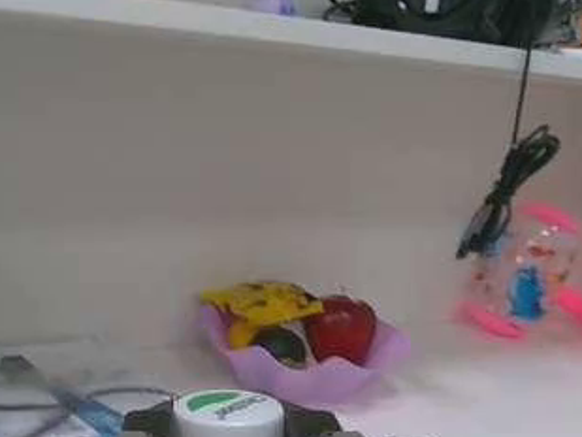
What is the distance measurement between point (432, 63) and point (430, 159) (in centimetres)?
31.2

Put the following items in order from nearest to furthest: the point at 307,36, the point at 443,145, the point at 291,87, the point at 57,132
the point at 307,36, the point at 57,132, the point at 291,87, the point at 443,145

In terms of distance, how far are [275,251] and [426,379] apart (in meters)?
0.215

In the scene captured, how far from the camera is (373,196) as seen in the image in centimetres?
90.5

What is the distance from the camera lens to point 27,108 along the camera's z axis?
0.661 metres

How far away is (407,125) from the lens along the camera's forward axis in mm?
909

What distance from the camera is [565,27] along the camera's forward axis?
31.43 inches

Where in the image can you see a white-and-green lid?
(226, 426)

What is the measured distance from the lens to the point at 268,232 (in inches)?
32.89

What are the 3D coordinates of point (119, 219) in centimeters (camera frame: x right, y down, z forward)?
(-17.5, 0.1, 73.5)

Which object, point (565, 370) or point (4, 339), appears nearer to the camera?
point (4, 339)

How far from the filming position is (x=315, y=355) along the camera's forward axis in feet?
2.473

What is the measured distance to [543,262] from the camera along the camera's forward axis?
95.7cm

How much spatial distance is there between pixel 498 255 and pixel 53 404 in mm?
646

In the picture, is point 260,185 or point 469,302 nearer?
point 260,185

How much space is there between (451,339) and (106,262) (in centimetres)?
45.1

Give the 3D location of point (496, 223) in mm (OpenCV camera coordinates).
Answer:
(179, 5, 679)

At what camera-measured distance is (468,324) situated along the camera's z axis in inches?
39.95
